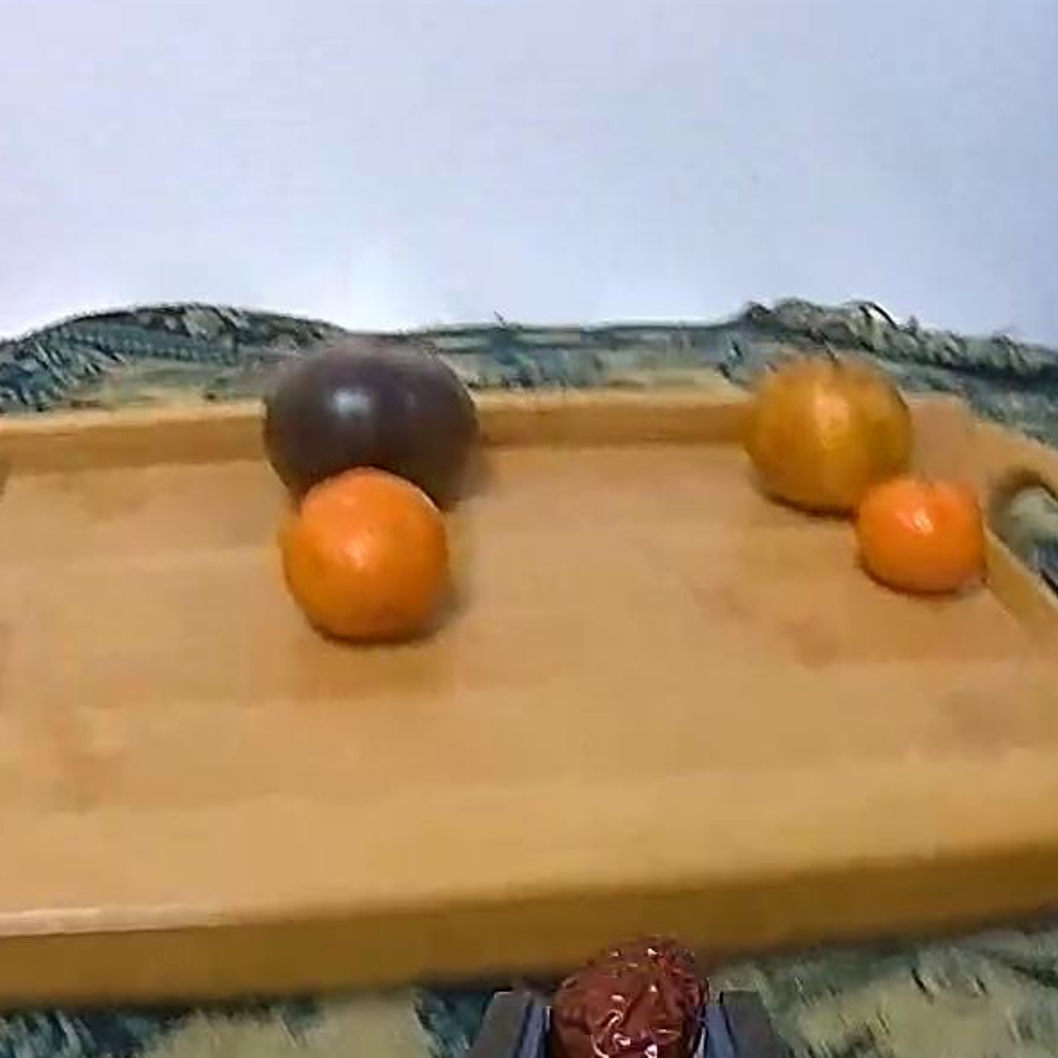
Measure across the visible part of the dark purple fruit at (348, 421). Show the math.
Actual span ≈ 6.3 cm
Endpoints: (265, 418), (476, 426)
Span in pixels = √((476 − 265)² + (426 − 418)²) = 211 px
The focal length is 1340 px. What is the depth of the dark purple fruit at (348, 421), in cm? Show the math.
Distance = focal length × actual span / span in pixels = 1340 × 6.3 / 211 = 40.0 cm
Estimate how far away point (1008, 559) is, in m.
0.384
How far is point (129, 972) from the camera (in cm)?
22.5
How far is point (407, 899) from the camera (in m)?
0.229
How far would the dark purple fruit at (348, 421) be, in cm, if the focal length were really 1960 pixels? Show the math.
Distance = focal length × actual span / span in pixels = 1960 × 6.3 / 211 = 58.5 cm
